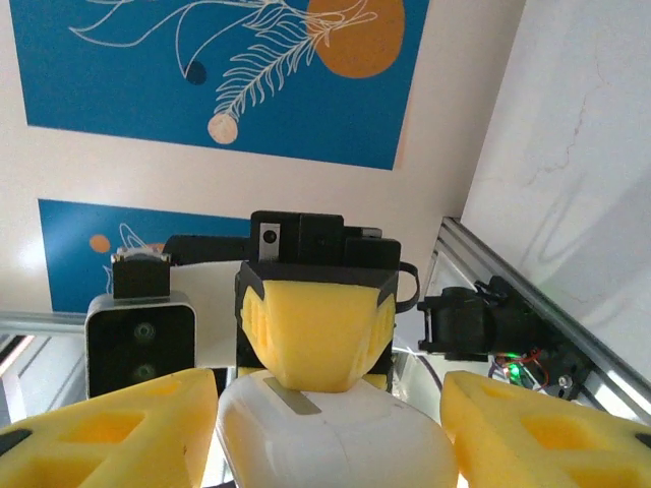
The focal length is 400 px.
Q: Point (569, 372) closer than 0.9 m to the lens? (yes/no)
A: Yes.
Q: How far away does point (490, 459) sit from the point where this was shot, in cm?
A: The depth is 6.8 cm.
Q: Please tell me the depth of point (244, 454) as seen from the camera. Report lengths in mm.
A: Looks like 79 mm.
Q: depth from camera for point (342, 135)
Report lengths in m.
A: The camera is 0.696 m from point (342, 135).
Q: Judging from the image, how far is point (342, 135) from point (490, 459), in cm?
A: Around 66.8 cm, point to point.
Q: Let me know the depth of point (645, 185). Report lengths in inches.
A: 15.0 in, roughly.
